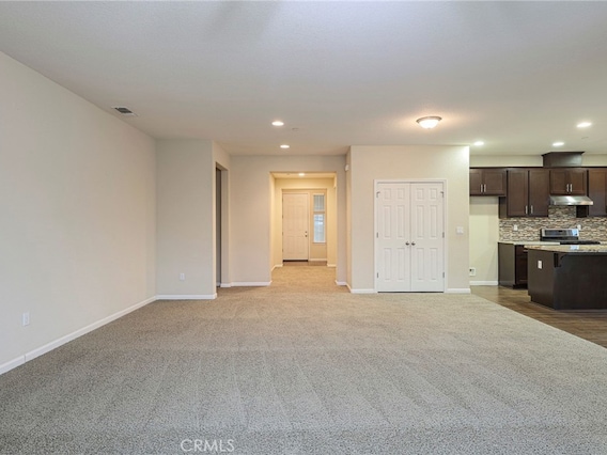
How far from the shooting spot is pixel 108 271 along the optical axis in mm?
4671

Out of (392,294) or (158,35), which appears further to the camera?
(392,294)

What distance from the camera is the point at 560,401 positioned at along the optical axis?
251cm

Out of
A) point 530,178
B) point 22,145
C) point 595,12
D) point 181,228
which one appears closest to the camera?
point 595,12

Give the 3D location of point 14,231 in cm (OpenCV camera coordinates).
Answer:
(-253, 3, 318)

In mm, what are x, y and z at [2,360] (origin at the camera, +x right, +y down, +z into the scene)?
(-2515, 1112, 3044)

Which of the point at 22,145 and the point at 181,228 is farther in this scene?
the point at 181,228

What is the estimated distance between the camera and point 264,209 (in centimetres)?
737

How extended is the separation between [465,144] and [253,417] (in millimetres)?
5867

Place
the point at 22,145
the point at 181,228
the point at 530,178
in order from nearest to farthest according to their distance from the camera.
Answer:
1. the point at 22,145
2. the point at 181,228
3. the point at 530,178

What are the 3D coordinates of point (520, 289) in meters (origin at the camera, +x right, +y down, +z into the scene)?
(4.22, 1.21, 6.94)

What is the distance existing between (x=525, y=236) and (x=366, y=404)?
21.8 ft

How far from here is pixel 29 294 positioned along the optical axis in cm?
335

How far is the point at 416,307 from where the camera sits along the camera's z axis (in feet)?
17.8

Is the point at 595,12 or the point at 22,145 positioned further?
the point at 22,145

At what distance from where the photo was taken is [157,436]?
7.00 ft

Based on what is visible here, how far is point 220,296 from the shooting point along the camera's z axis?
6.33 m

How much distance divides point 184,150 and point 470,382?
17.4ft

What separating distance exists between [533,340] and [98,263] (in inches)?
200

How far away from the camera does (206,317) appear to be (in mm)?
4883

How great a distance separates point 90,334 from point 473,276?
689cm

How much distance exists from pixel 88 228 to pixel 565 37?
500 cm

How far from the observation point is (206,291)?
20.0ft
